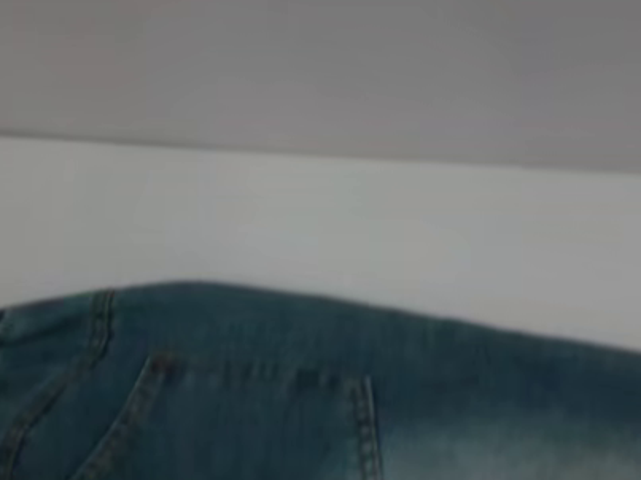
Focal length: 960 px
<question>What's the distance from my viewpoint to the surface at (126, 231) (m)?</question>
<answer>0.563 metres.</answer>
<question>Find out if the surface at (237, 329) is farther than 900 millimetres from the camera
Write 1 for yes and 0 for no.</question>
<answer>0</answer>
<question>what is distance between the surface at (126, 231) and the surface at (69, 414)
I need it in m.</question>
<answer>0.151 metres.</answer>
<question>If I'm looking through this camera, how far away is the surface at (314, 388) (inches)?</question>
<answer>16.2 inches.</answer>
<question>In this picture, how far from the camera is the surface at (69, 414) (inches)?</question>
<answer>17.2 inches.</answer>
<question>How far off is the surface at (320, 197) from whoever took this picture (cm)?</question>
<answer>53.5 centimetres.</answer>
